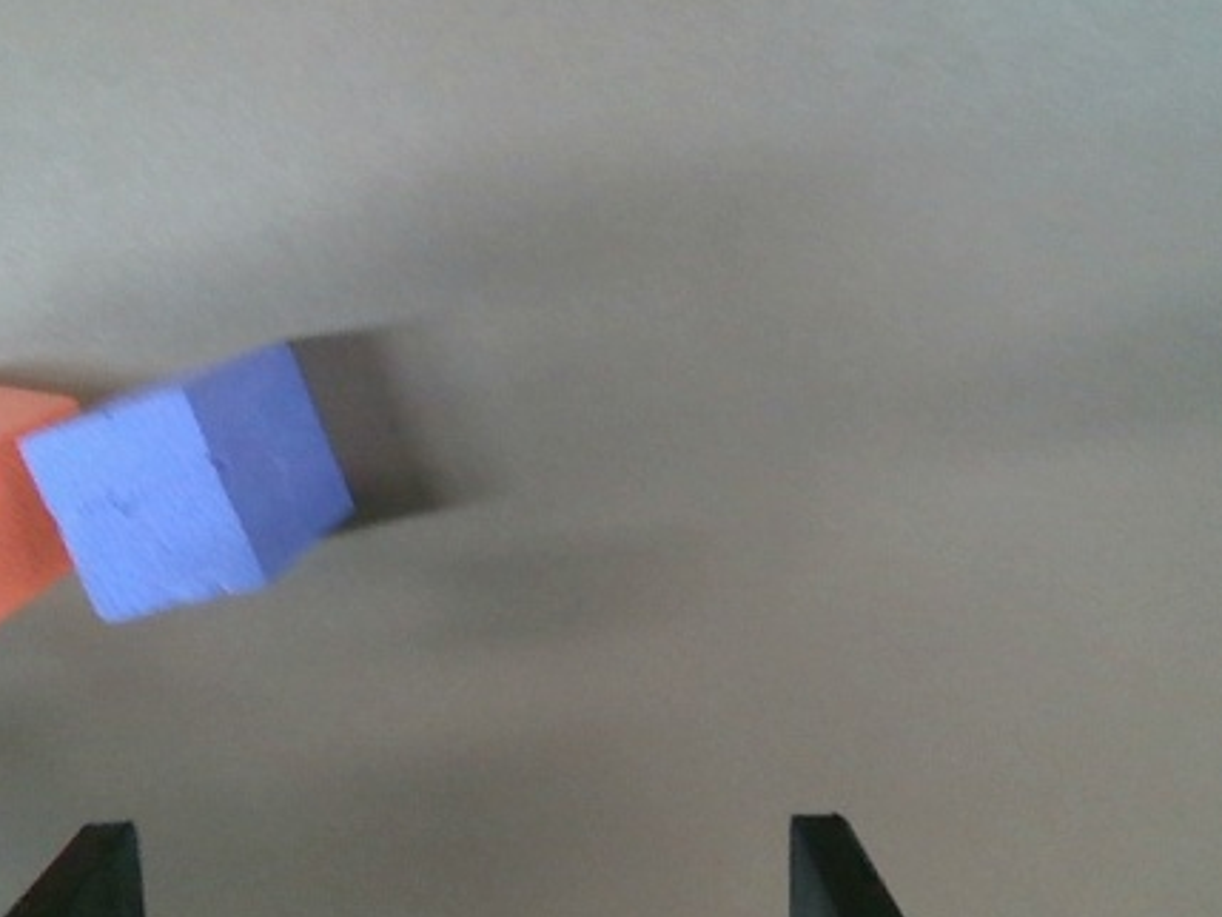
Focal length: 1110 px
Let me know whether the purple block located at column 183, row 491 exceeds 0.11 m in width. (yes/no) No
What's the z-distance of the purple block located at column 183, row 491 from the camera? Roughly 0.295 m from the viewpoint.
